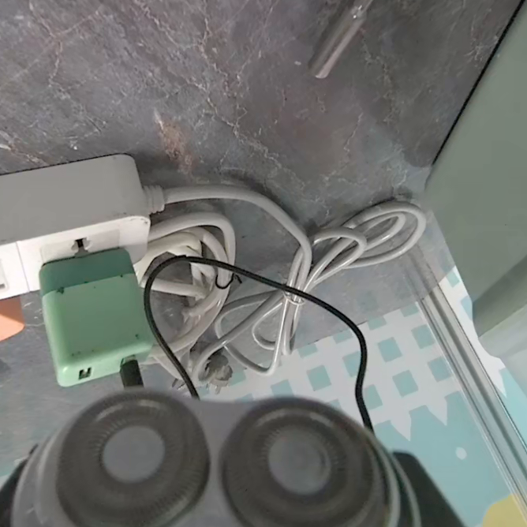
how wide would u say the plugged green adapter at (91,294) is
Measure in millimetres. Roughly 40mm
